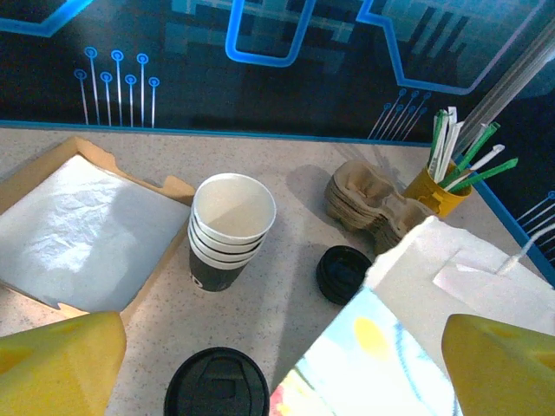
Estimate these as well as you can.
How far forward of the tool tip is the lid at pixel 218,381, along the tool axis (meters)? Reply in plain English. Something like 0.117 m.
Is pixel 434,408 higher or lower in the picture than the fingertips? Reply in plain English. In the picture, pixel 434,408 appears lower than the fingertips.
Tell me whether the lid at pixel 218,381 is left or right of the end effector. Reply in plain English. Easy: left.
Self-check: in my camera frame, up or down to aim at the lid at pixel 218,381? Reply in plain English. Down, in its own frame.
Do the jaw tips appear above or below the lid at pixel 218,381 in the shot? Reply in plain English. In the shot, the jaw tips are above the lid at pixel 218,381.
